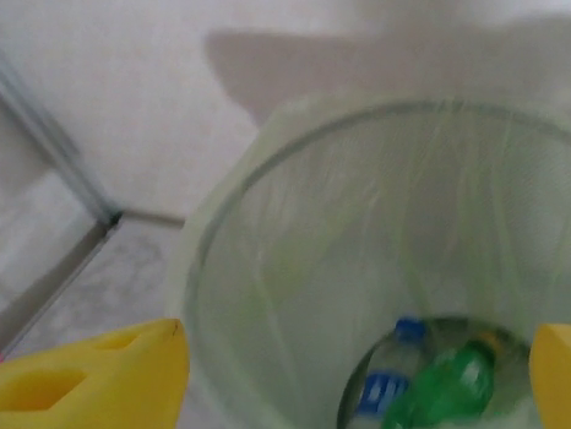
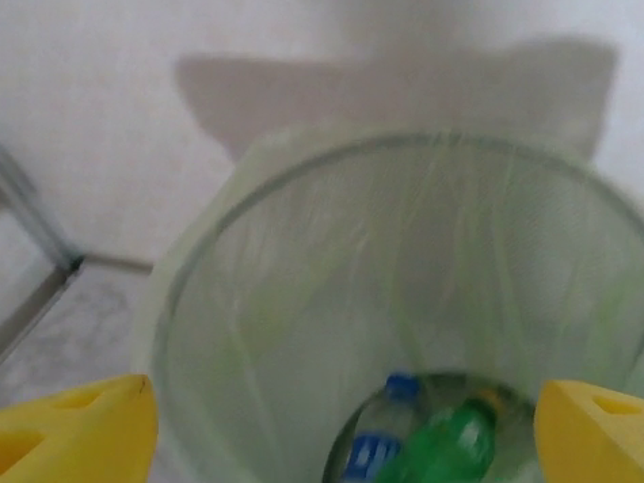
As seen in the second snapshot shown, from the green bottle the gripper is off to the left.
